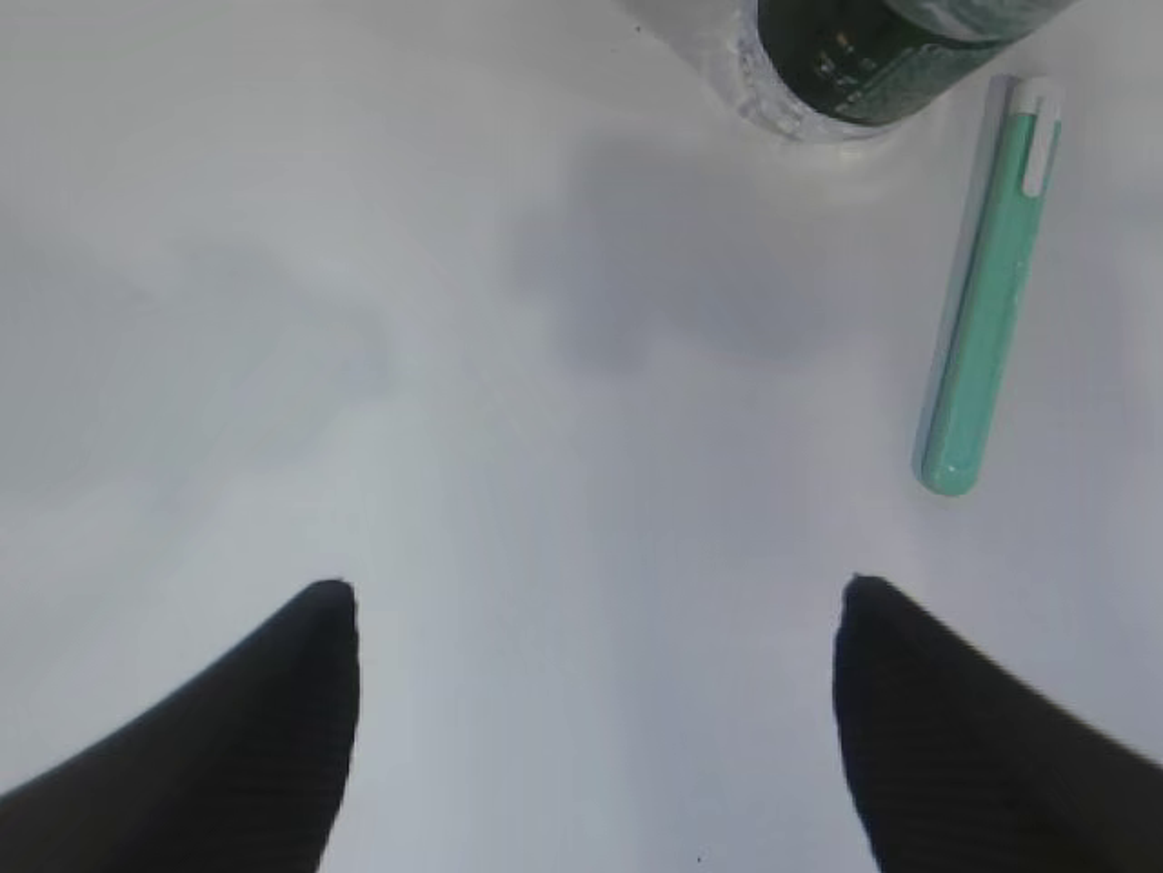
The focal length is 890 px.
> Next, the distance between the green pen at (x=1011, y=217) and the bottle at (x=833, y=68). No need to be exact. Answer in a sentence.
The distance separating the green pen at (x=1011, y=217) and the bottle at (x=833, y=68) is roughly 9 centimetres.
> Which one is farther, camera-wise: the green pen or the bottle? Answer in a sentence.
From the camera's viewpoint, the farther of the green pen and the bottle is the green pen.
> Could you tell me how long the green pen is in the real world? No need to be exact. Answer in a sentence.
The true length of the green pen, not its pixel size, is 13 centimetres.
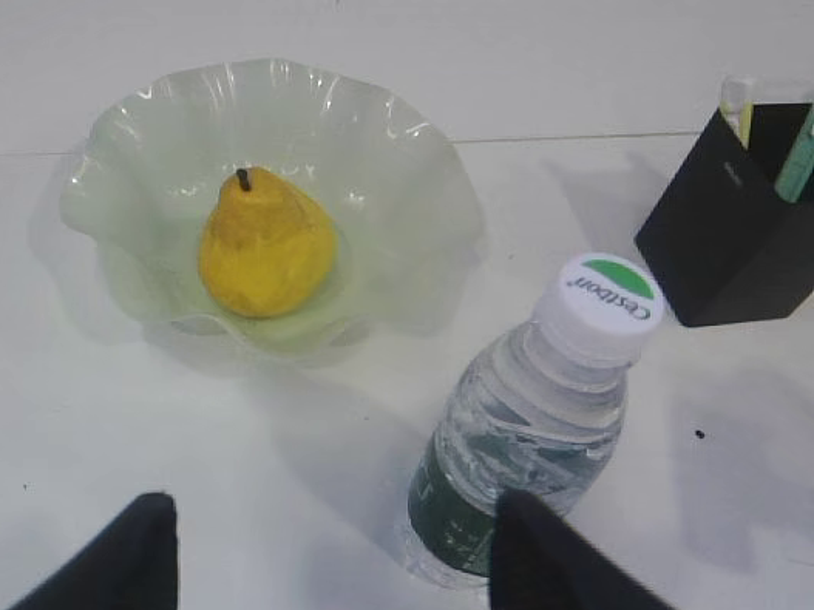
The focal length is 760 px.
> Next, the distance between the black pen holder at (x=726, y=247) and the pale green plate at (x=390, y=178). No need to be exact. Answer in a sentence.
The distance separating the black pen holder at (x=726, y=247) and the pale green plate at (x=390, y=178) is roughly 19 centimetres.
> Which one is farther, camera-wise: the bottle or the black pen holder? Answer in a sentence.
From the camera's viewpoint, the farther of the bottle and the black pen holder is the black pen holder.
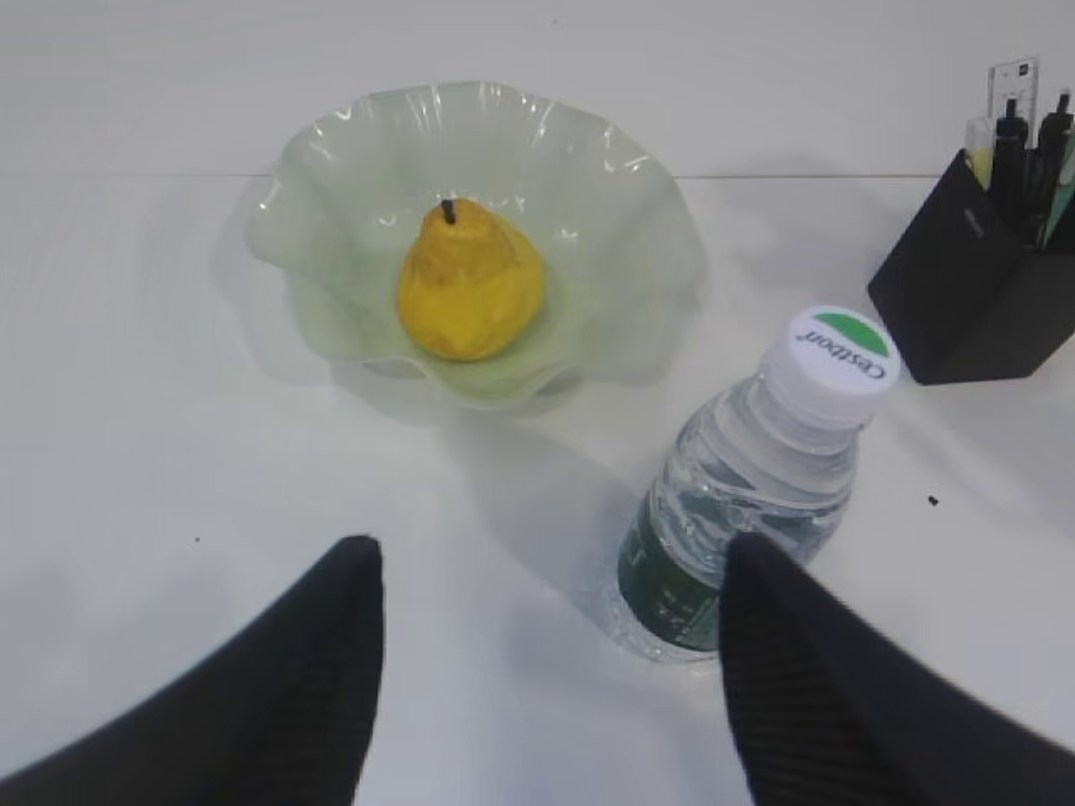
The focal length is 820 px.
> Next, the distance between the bottle at (x=763, y=460) and the pen holder at (x=976, y=306). No need to be exact. Answer in a sentence.
The distance separating the bottle at (x=763, y=460) and the pen holder at (x=976, y=306) is roughly 23 centimetres.
> Which one is farther, camera-wise: the pen holder or the bottle? Answer in a sentence.
From the camera's viewpoint, the farther of the pen holder and the bottle is the pen holder.
